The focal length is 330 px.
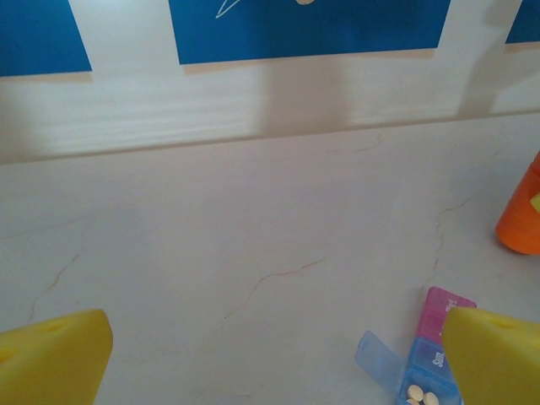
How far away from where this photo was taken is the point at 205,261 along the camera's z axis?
36.0 cm

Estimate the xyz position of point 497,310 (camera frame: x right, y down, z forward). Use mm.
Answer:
(213, 102, 309)

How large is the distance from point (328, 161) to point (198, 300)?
29.4 cm

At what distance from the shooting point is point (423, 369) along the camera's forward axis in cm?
24.5

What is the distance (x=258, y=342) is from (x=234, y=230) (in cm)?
14.3

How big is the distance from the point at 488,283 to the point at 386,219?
0.125 meters

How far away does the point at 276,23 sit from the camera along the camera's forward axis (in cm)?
48.2

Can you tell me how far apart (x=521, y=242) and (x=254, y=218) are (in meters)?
0.293

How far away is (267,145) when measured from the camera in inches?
21.70

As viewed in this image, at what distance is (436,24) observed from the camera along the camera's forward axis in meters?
0.523

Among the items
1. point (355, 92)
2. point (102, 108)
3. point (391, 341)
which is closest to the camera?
point (391, 341)

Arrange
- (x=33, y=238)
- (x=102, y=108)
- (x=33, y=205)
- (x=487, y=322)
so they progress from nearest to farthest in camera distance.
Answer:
1. (x=487, y=322)
2. (x=33, y=238)
3. (x=33, y=205)
4. (x=102, y=108)

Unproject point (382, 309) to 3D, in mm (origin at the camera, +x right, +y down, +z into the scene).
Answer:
(106, 101, 311)

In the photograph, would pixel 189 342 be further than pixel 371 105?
No

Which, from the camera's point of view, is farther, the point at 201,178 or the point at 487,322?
the point at 201,178

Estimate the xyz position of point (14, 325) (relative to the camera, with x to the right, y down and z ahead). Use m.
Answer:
(-0.236, 0.114, 0.303)

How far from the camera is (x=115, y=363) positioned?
0.901 feet

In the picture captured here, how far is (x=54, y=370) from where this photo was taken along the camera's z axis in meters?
0.071

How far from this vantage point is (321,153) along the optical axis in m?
0.530

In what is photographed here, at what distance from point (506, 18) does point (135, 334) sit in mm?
699

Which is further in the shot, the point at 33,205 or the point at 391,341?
the point at 33,205

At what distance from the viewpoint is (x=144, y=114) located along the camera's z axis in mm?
528
